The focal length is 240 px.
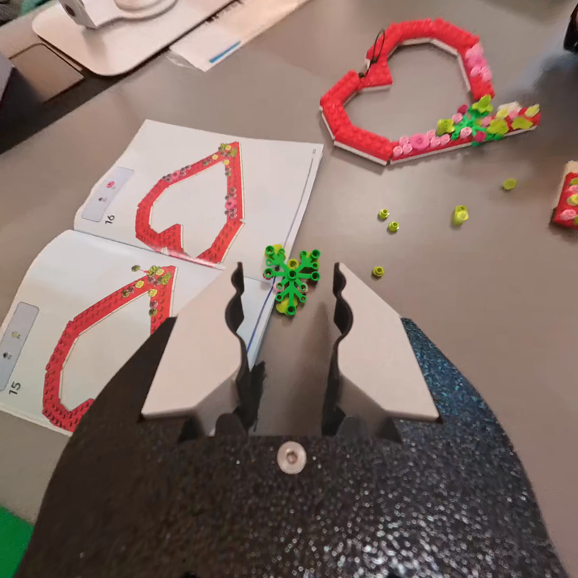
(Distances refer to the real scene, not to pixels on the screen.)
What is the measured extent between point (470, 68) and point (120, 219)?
1.105ft

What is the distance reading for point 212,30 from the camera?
0.269 metres

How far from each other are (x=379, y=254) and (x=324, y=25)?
0.280m

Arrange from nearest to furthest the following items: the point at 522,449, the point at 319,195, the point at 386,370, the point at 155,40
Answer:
the point at 386,370
the point at 522,449
the point at 319,195
the point at 155,40

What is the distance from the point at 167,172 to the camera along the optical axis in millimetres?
205

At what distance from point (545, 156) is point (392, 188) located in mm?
131

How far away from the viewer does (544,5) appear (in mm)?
263

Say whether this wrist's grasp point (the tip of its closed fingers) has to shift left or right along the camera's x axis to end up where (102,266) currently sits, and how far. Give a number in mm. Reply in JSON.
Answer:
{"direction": "left", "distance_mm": 130}

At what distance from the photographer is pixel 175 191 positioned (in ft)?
0.646

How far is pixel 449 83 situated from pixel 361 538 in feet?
1.099

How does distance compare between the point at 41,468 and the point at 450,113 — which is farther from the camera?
the point at 450,113

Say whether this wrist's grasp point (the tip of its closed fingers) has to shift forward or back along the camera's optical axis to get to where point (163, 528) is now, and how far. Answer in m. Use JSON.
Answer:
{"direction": "back", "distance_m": 0.111}

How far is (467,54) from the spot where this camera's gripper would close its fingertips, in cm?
27.6

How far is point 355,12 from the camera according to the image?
0.272 metres

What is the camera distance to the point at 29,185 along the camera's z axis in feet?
0.684

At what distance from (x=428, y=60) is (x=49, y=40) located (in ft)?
1.334

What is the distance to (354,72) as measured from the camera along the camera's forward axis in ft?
0.735

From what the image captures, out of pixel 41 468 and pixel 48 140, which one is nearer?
pixel 41 468

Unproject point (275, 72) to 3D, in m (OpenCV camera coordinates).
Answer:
(-0.014, -0.219, 0.245)

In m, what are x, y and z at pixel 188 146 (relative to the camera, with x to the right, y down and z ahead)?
(-0.090, -0.127, 0.216)

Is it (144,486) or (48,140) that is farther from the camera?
(48,140)

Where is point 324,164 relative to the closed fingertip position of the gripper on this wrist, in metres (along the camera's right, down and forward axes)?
(0.030, -0.090, 0.054)

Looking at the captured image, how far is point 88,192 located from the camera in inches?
8.05

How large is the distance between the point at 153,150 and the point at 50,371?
0.187m

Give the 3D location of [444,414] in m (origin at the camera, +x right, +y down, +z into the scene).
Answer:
(0.039, 0.032, 0.062)

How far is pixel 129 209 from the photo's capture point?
0.189 m

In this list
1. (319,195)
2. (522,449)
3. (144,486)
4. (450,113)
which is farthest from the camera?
(450,113)
